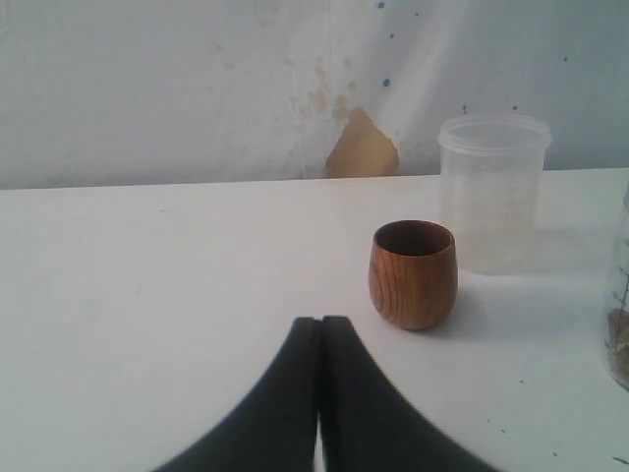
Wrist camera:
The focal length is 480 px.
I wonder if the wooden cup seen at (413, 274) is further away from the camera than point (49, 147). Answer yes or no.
No.
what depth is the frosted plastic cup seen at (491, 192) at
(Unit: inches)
18.2 inches.
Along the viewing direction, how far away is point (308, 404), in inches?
3.1 inches.
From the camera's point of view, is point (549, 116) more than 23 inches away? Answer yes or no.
Yes.
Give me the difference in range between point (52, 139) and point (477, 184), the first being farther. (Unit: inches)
12.9 inches.
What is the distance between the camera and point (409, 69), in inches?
28.8 inches.
